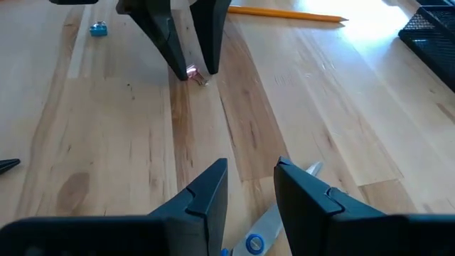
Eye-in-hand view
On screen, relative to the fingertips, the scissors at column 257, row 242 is lower.
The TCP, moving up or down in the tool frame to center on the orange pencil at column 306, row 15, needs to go 4 inches up.
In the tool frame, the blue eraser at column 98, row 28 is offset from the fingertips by 6 inches left, 3 inches up and 6 inches forward.
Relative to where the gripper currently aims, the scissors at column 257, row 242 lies 0 inches right and 2 inches down.
